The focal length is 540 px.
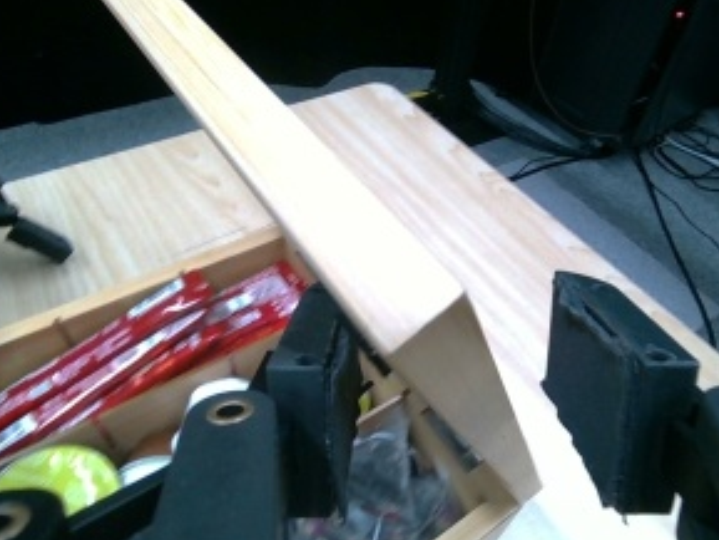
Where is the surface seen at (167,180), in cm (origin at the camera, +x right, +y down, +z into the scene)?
(-17.1, -8.0, 50.5)

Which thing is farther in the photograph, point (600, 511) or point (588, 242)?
point (588, 242)

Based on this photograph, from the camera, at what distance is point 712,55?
1512 millimetres

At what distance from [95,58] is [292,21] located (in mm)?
490

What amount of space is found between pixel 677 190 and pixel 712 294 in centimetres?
42.4

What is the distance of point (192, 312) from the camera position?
32.0 cm

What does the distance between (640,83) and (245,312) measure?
1485 mm

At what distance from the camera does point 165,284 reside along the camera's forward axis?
33.1cm

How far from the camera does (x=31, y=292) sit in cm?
41.6

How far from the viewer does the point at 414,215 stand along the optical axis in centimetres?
48.9

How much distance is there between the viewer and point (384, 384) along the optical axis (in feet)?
0.994

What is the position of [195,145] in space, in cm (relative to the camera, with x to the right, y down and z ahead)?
(-15.8, -12.1, 54.3)

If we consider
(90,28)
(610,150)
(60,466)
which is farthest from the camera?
(610,150)

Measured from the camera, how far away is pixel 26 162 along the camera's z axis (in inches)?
54.91

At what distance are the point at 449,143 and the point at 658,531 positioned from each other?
1.312ft

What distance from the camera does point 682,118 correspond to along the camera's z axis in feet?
5.660

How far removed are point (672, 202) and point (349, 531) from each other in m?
1.611

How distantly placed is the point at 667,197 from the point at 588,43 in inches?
20.27

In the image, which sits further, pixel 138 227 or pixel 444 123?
pixel 444 123

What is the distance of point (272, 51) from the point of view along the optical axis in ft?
4.810

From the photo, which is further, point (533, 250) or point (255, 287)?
point (533, 250)

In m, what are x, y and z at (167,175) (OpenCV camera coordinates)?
(-0.173, -0.086, 0.511)

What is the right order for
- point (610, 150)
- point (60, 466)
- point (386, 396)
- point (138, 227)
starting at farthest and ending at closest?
point (610, 150), point (138, 227), point (386, 396), point (60, 466)
